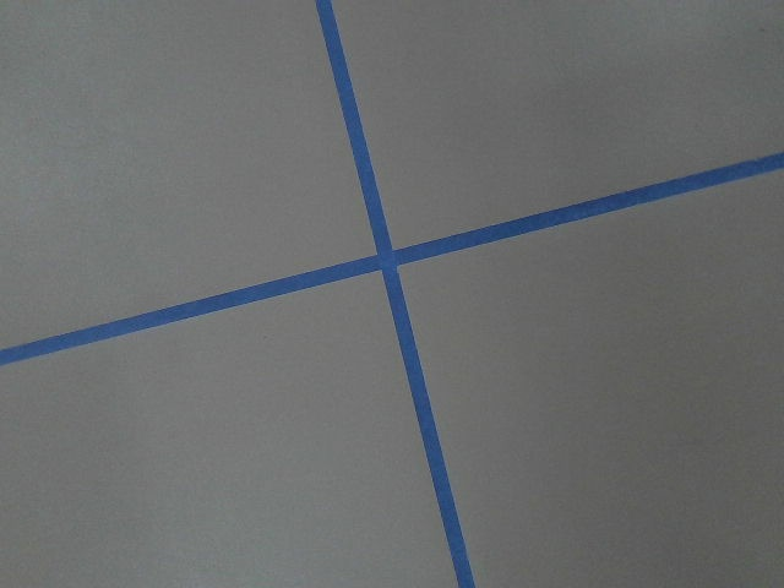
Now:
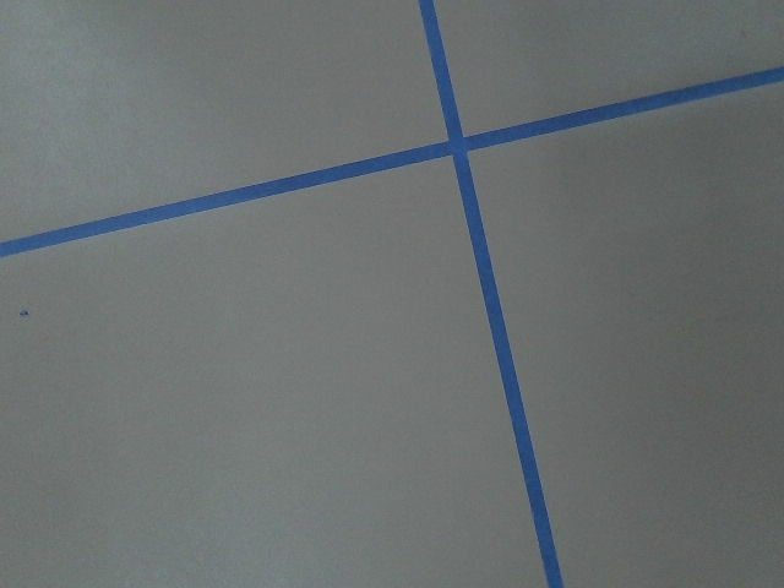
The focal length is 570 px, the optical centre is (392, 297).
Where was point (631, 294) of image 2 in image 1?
[577, 417]
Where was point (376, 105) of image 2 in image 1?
[299, 218]
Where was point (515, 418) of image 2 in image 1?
[455, 552]
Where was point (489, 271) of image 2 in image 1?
[424, 394]
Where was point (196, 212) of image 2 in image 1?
[113, 336]
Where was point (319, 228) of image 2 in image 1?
[242, 351]
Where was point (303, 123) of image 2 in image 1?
[222, 238]
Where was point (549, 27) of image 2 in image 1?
[482, 128]
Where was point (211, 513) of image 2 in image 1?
out of view
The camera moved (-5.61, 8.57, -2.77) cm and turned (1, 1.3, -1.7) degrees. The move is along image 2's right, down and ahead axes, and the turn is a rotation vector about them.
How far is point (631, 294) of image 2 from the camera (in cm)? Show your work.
In image 1: (577, 417)
Lens distortion: small
Corrected for the turn = (577, 417) rotated by (-1, -1.3, 1.7) degrees = (560, 432)
Parallax in y = 432 - 294 = 138 px
Pixels from centre = 432 - 297 = 135 px
Depth = (focal length * move down - pixels from centre * move ahead) / parallax = (570 * 8.57 - 135 * (-2.77)) / 138 = (4884.9 - (-373.95)) / 138 = 5258.85 / 138 = 38.1 cm
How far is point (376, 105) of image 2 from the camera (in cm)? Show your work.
In image 1: (299, 218)
Lens distortion: small
Corrected for the turn = (299, 218) rotated by (-1, -1.3, 1.7) degrees = (288, 225)
Parallax in y = 225 - 105 = 120 px
Pixels from centre = 225 - 297 = -72 px
Depth = (focal length * move down - pixels from centre * move ahead) / parallax = (570 * 8.57 - (-72) * (-2.77)) / 120 = (4884.9 - 199.44) / 120 = 4685.46 / 120 = 39.0 cm
